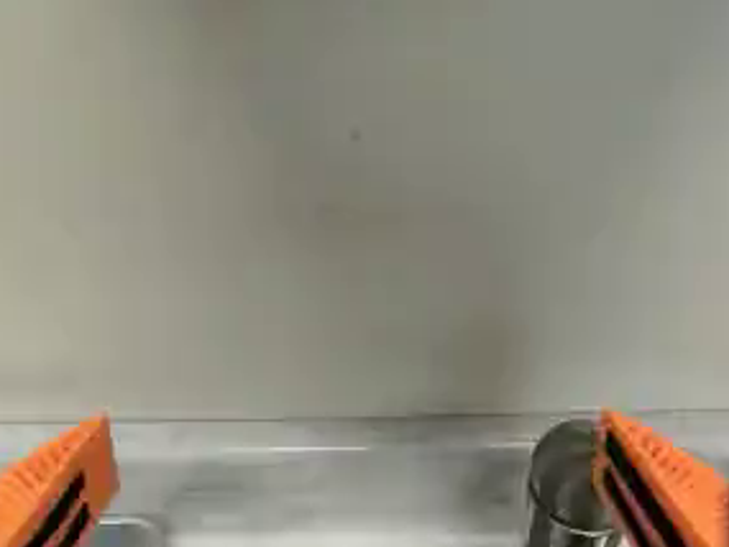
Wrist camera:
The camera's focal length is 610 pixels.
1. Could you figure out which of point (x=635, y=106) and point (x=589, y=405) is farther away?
Point (x=589, y=405)
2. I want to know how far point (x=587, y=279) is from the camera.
35 cm
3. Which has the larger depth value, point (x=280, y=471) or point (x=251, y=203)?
Point (x=280, y=471)
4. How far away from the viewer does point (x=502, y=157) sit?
31 cm
